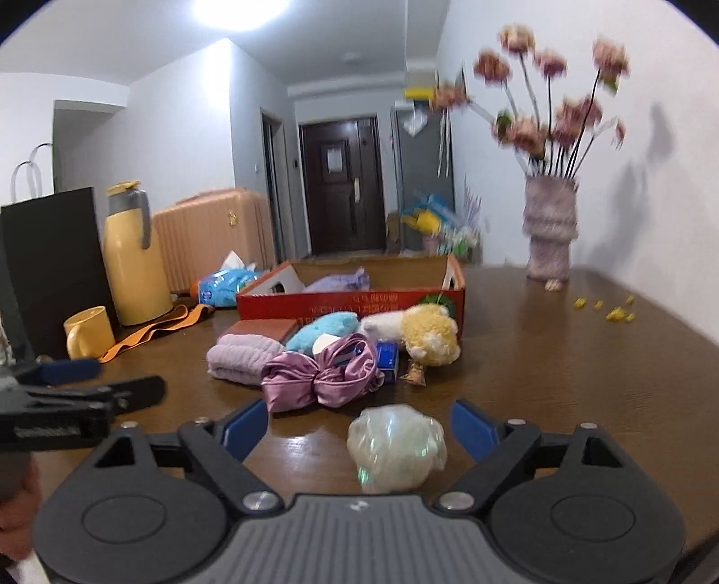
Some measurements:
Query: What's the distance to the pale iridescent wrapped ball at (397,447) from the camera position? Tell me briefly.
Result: The pale iridescent wrapped ball at (397,447) lies at roughly 0.196 meters from the camera.
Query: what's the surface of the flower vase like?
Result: it's rough and bumpy looking, with ridges around it.
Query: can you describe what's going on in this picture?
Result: a gripper is reaching over a brown tabletop cluttered with household things, including soft toys, a folded towel, an open box, a mug and a tall jug. a vase of pink flowers stands off to the right, and there's a dark door at the far end of the room. part of another gripper or similar device and some fingers show at the left edge.
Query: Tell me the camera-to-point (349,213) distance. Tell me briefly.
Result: Relative to the camera, point (349,213) sits at a depth of 4.744 meters.
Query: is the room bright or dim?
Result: it's fairly bright, with a glowing light on the ceiling.
